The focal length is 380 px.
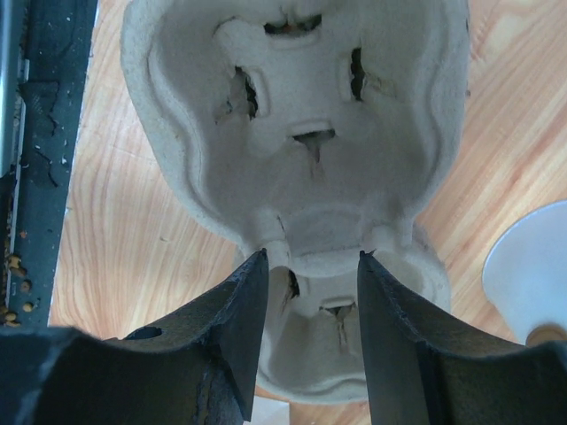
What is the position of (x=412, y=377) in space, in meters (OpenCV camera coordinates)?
(0.023, 0.029, 0.065)

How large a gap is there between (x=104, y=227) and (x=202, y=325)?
0.191 m

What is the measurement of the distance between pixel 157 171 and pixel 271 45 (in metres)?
0.110

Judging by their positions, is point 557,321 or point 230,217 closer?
point 230,217

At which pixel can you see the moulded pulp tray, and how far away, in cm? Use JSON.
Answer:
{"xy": [305, 116], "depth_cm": 16.7}

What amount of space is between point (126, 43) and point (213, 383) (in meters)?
0.099

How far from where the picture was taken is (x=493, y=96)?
0.204m

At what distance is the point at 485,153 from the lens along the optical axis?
22.1 cm

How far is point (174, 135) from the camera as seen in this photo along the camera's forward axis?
0.130m

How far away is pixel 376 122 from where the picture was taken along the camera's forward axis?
157mm

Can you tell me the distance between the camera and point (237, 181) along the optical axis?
158 mm

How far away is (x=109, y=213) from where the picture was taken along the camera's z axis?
0.795 feet

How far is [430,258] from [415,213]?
25 mm

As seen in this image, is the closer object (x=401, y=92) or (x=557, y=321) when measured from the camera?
(x=401, y=92)

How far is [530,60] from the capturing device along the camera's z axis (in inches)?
7.65

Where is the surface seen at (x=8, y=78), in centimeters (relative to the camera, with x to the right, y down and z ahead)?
(-13.9, -6.8, 20.5)

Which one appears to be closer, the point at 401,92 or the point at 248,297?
the point at 248,297

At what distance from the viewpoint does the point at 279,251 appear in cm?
15.4
